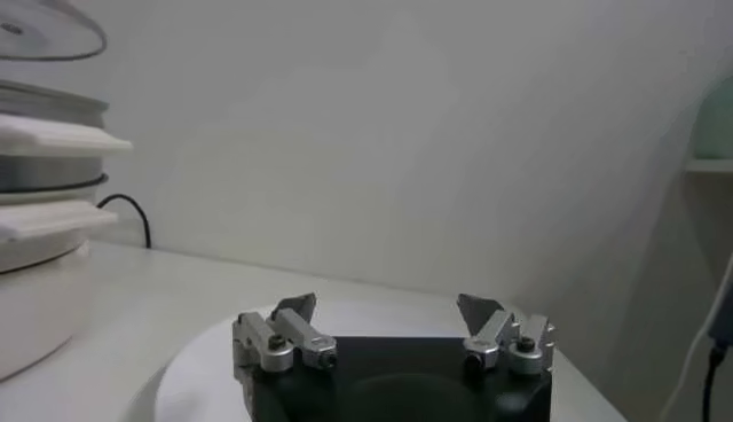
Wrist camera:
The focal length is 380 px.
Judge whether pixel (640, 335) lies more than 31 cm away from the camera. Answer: Yes
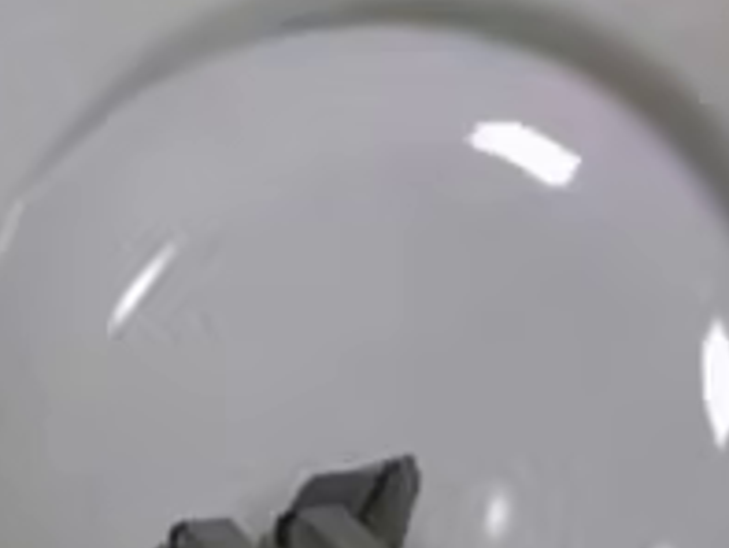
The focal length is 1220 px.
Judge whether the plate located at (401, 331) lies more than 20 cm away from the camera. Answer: Yes
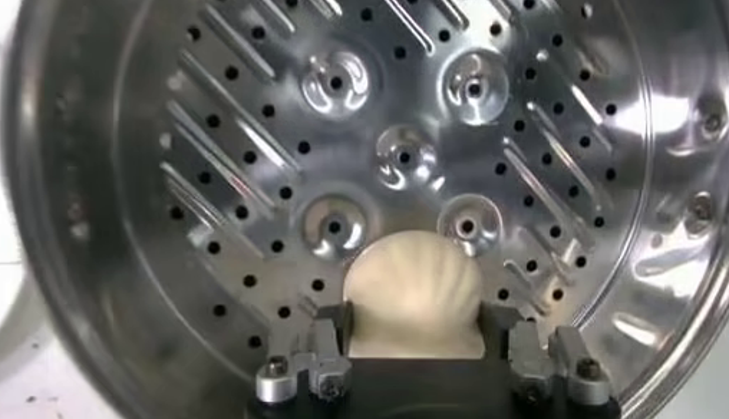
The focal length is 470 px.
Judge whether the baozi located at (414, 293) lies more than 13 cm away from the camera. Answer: Yes
